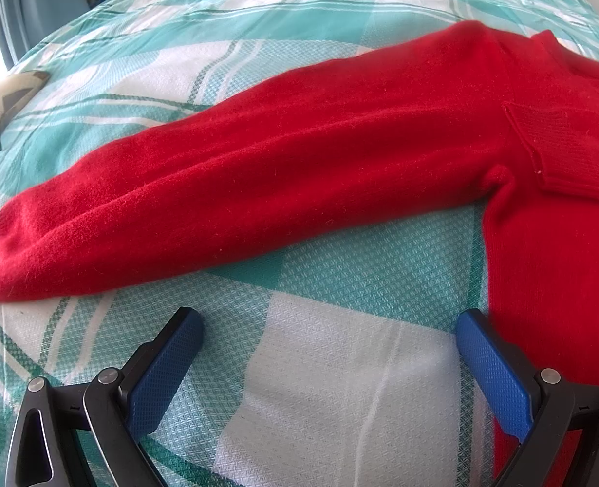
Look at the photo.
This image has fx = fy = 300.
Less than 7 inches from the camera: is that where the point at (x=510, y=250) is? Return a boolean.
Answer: true
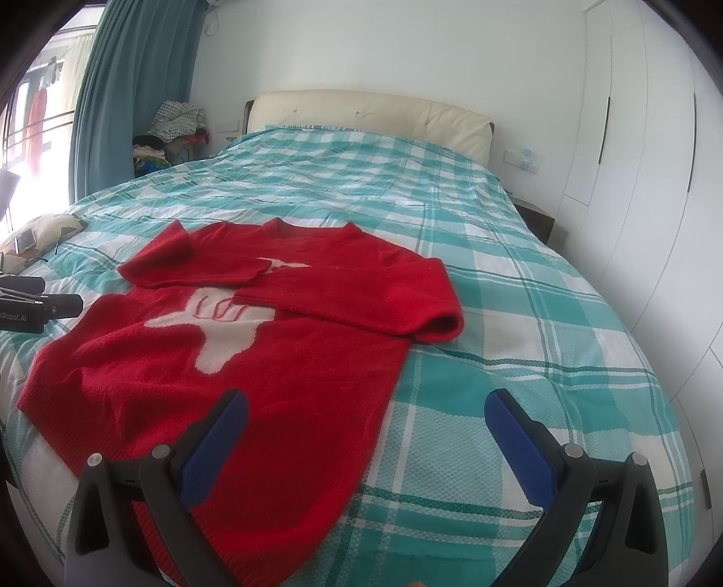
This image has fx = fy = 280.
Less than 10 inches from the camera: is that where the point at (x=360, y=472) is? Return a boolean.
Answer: true
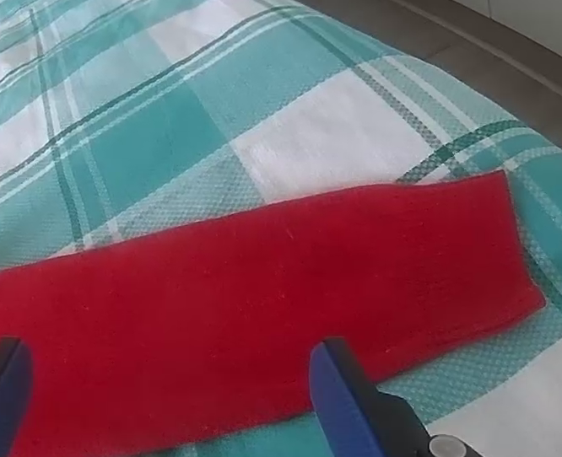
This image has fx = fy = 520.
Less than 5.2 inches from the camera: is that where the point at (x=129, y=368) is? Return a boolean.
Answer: false
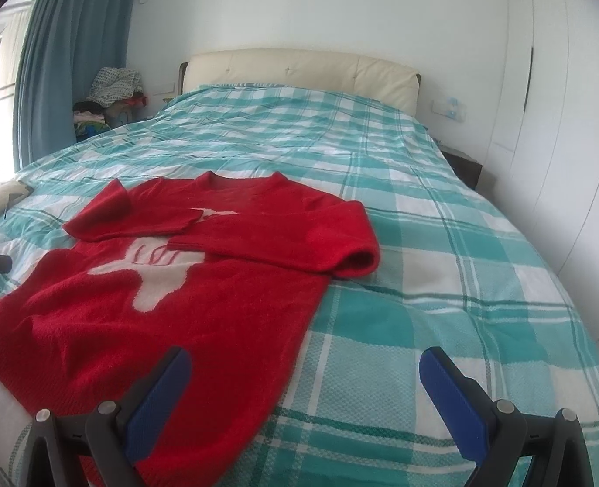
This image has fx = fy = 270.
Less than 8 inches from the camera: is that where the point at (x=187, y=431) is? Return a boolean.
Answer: true
